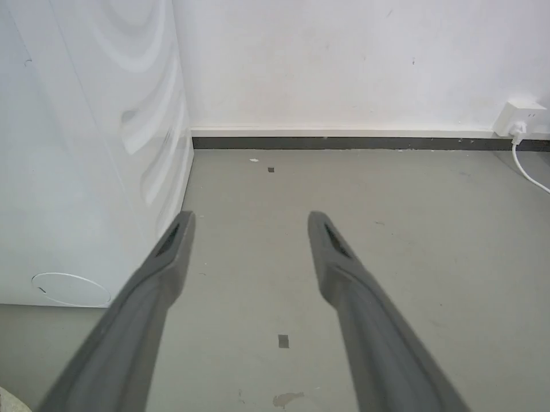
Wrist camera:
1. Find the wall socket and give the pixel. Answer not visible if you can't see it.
(519,118)
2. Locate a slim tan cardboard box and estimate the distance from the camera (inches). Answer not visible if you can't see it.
not visible
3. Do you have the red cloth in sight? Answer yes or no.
no
